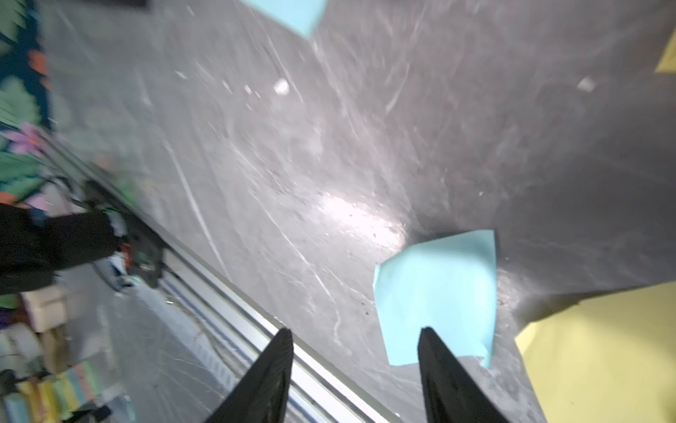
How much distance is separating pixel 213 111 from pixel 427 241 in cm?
20.2

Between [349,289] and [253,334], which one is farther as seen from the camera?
[253,334]

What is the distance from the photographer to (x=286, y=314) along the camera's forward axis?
215 millimetres

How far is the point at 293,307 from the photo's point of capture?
0.685 ft

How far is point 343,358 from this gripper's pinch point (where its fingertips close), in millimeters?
119

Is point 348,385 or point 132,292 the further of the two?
point 132,292

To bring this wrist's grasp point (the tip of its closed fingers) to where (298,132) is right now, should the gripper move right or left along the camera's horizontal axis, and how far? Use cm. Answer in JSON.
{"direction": "left", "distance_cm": 3.7}

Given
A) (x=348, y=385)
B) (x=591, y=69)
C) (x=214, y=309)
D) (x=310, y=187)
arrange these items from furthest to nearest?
(x=214, y=309), (x=348, y=385), (x=310, y=187), (x=591, y=69)

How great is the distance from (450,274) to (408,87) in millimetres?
102

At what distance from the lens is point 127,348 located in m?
0.413

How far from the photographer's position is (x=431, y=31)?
123mm

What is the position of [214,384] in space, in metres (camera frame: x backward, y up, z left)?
(-0.298, -0.208, 0.169)

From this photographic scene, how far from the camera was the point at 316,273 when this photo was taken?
0.189 metres

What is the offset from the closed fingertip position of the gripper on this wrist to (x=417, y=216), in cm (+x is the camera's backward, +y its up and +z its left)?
(-5.0, 4.5, -4.1)

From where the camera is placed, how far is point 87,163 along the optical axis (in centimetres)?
34.7

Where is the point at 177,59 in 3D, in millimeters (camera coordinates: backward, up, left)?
(-215, 124, 157)

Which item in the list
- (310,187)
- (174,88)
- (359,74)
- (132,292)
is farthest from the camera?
(132,292)

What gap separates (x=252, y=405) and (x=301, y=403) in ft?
0.688

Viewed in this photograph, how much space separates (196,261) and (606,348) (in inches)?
13.04

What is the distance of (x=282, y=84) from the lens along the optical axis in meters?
0.170

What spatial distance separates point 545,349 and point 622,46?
0.135 m

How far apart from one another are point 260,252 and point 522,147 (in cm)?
20.3

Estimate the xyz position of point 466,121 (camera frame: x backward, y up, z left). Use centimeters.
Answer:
(-12.4, 4.1, -6.1)

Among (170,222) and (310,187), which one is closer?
(310,187)

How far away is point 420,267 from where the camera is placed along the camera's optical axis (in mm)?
143

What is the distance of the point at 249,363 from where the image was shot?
25.4 cm

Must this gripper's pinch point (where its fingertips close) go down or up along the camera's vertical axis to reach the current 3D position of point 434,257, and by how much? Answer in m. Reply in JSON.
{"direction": "up", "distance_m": 0.022}
